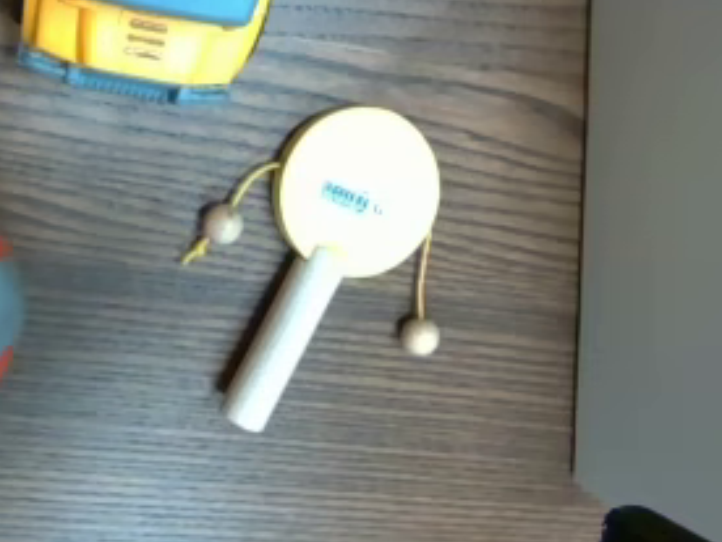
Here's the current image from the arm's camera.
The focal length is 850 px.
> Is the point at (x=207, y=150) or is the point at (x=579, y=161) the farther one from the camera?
the point at (x=579, y=161)
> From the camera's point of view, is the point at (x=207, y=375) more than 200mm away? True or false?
true
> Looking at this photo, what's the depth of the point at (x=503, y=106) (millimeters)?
273mm
